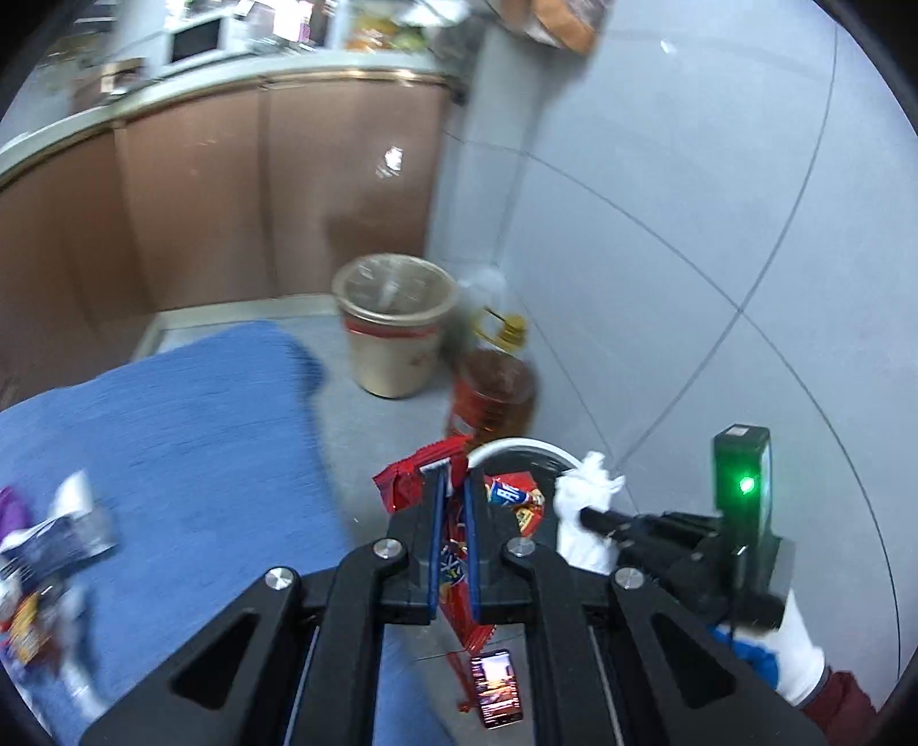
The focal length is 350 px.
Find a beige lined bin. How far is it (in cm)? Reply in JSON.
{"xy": [396, 322], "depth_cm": 67.6}
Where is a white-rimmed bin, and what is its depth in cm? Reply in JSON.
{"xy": [528, 445], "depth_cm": 53.6}
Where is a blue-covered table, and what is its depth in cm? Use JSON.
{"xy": [172, 436], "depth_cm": 22.2}
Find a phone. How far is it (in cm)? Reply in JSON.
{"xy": [497, 689], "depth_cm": 45.7}
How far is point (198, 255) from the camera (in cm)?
76.7
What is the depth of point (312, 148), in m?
0.669
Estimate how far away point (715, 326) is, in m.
0.310
